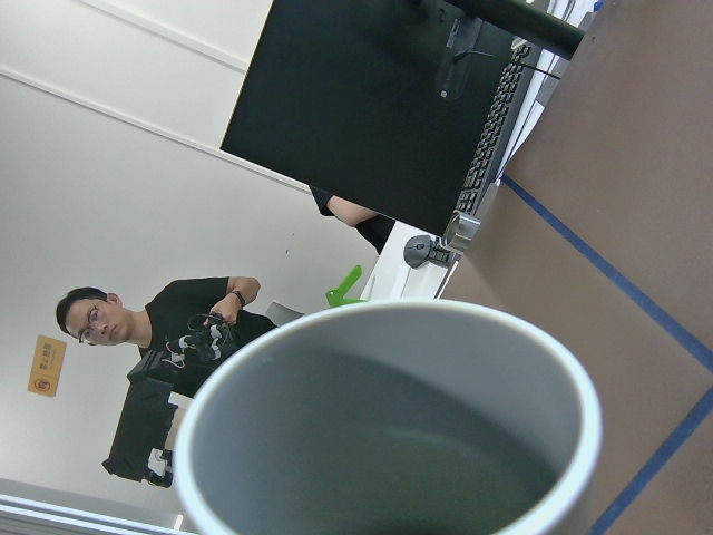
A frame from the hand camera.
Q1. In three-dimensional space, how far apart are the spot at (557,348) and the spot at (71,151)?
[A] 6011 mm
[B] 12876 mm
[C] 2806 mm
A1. C

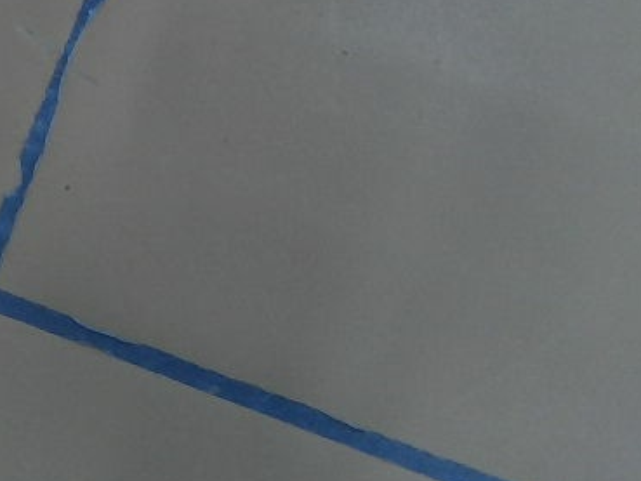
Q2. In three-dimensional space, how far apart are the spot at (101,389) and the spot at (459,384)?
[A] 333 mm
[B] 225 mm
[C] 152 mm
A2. C

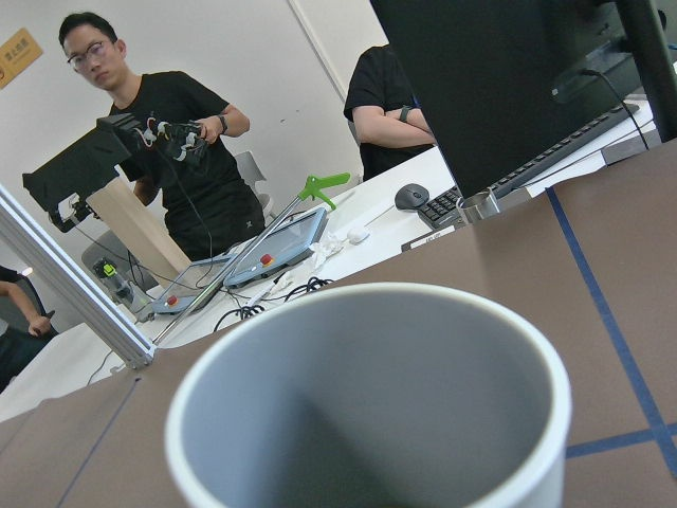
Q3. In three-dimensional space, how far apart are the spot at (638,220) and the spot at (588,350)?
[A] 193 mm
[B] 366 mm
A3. A

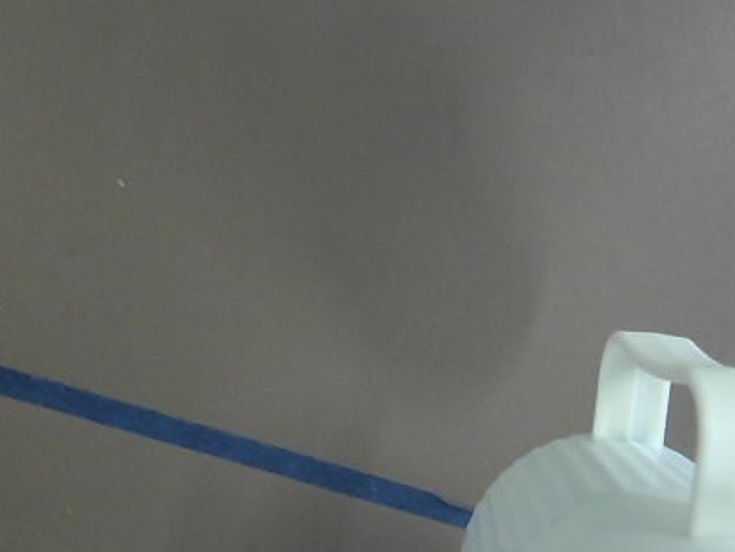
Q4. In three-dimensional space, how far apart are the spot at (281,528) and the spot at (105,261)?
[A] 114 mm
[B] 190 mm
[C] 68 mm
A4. A

